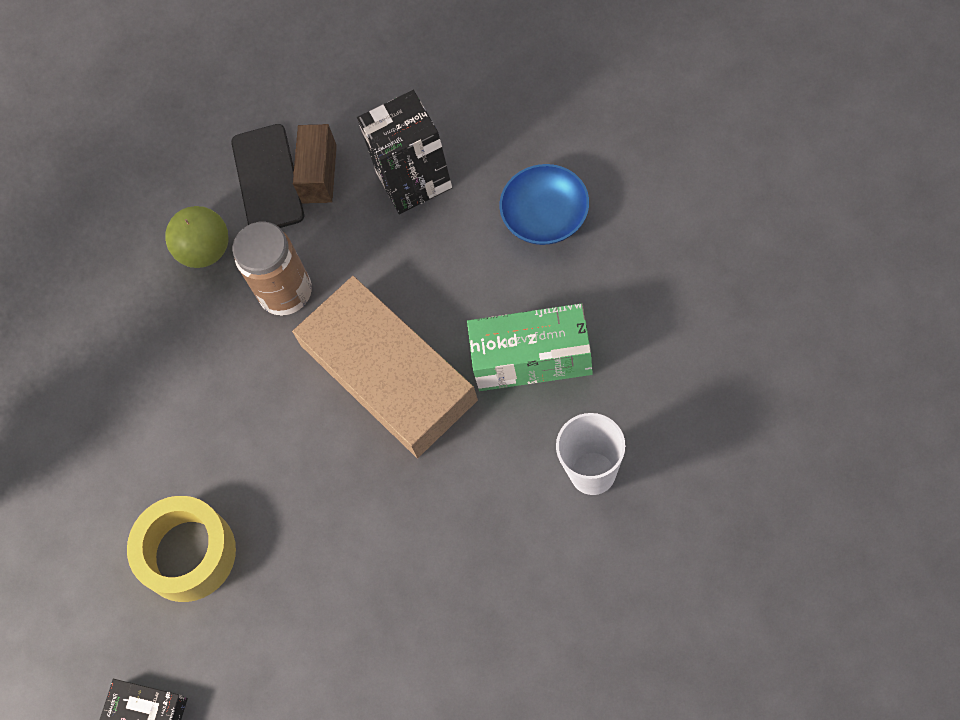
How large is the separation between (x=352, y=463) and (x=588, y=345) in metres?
0.307

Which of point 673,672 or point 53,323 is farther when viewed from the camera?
point 53,323

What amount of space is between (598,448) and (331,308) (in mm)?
355

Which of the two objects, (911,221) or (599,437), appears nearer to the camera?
(599,437)

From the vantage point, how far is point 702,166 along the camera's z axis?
1.661m

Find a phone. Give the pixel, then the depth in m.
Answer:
(267, 176), 1.711 m

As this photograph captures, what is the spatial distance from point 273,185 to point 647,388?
54.2cm

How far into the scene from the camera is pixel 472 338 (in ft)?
5.028

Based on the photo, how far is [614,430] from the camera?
57.17 inches

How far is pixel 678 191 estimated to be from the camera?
5.418 ft

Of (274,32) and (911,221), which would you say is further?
(274,32)

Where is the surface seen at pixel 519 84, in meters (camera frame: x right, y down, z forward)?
(0.051, -0.355, 1.732)

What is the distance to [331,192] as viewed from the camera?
66.55 inches

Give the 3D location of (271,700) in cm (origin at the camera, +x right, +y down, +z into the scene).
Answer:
(-22.8, 37.3, 147.3)

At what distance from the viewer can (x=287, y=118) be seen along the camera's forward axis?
5.742ft

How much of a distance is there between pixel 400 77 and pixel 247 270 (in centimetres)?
38.2

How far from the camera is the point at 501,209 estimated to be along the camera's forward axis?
1.634 m

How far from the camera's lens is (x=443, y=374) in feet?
5.059

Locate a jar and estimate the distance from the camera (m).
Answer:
[272, 268], 1.533 m
